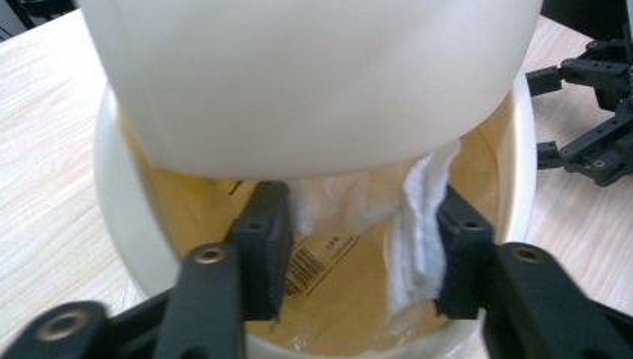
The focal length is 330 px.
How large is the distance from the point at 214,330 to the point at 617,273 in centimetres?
29.9

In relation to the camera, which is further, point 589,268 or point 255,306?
point 589,268

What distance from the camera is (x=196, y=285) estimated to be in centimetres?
6.0

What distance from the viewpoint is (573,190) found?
267 mm

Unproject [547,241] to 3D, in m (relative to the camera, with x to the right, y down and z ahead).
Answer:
(0.173, 0.047, 0.244)

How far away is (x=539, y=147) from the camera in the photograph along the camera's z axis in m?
0.244

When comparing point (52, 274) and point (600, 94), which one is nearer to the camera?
point (52, 274)

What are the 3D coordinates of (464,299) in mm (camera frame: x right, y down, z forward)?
(35, 28, 77)

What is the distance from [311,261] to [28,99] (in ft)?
0.977

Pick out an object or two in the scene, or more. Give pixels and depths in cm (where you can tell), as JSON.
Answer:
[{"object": "barcode label", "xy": [315, 262], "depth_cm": 22.3}, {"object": "bin", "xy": [121, 202]}, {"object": "lid", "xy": [315, 81]}]

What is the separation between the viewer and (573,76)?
10.74 inches

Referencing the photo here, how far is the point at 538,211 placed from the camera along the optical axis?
0.256m

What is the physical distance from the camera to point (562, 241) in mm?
245

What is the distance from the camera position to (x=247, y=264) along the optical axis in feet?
0.241

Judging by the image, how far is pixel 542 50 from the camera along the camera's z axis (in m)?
0.351

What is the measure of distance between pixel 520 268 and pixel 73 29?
0.445m

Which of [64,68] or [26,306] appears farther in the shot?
[64,68]

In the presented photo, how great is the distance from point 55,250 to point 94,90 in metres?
0.154
